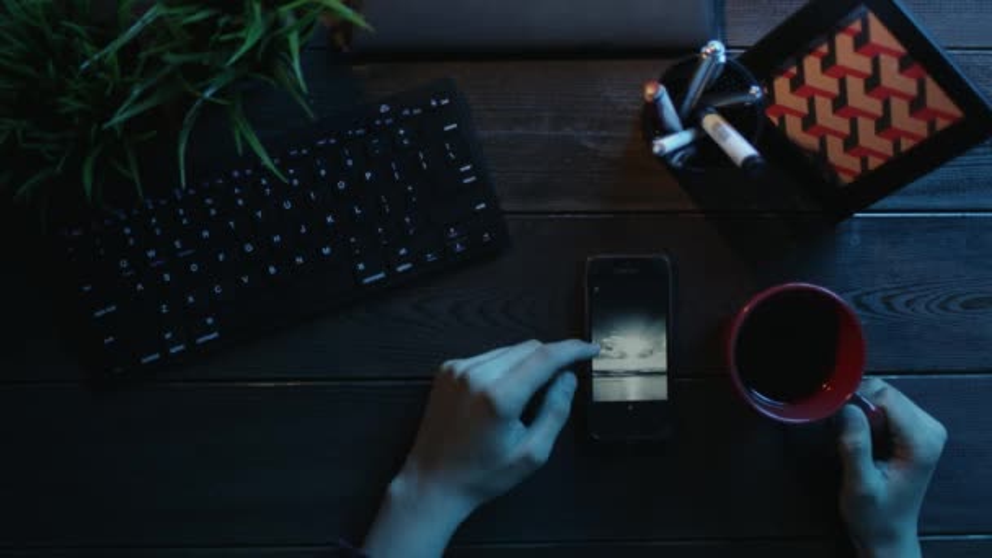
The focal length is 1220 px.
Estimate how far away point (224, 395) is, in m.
0.824
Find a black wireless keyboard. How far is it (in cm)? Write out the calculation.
Pixel: (287, 234)
Edges: (79, 315), (480, 159)
Size in pixels = √((480 - 79)² + (315 - 159)²) = 430 px
Actual size ≈ 28.6 cm
Depth = focal length · actual size / size in pixels = 1220 · 28.6 / 430 = 81.1 cm
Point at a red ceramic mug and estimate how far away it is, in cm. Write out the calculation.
Pixel: (797, 336)
Edges: (743, 307), (883, 425)
Size in pixels = √((883 - 743)² + (425 - 307)²) = 183 px
Actual size ≈ 11.9 cm
Depth = focal length · actual size / size in pixels = 1220 · 11.9 / 183 = 79.3 cm
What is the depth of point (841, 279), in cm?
83.2
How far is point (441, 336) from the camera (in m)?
0.827
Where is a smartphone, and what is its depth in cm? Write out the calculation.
Pixel: (628, 346)
Edges: (628, 256), (630, 439)
Size in pixels = √((630 - 628)² + (439 - 256)²) = 183 px
Actual size ≈ 12.3 cm
Depth = focal length · actual size / size in pixels = 1220 · 12.3 / 183 = 82.0 cm
